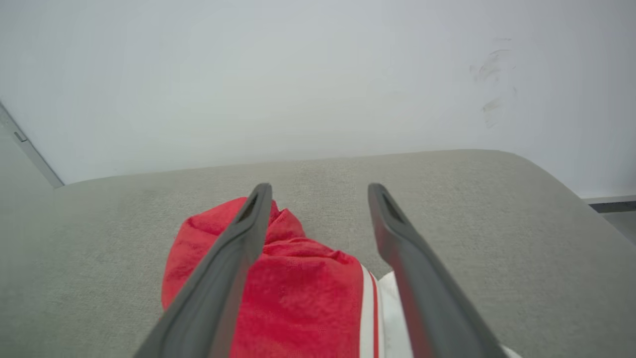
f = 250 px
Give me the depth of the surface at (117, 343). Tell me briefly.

Around 22.4 centimeters.

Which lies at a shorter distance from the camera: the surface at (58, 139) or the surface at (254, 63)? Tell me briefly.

Looks like the surface at (254, 63).

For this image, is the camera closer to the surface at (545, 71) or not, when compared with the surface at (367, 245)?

Nope

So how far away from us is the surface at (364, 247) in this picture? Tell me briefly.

I'd estimate 27.8 centimeters.

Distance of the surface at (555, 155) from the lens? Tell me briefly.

It's about 61.1 centimeters away.

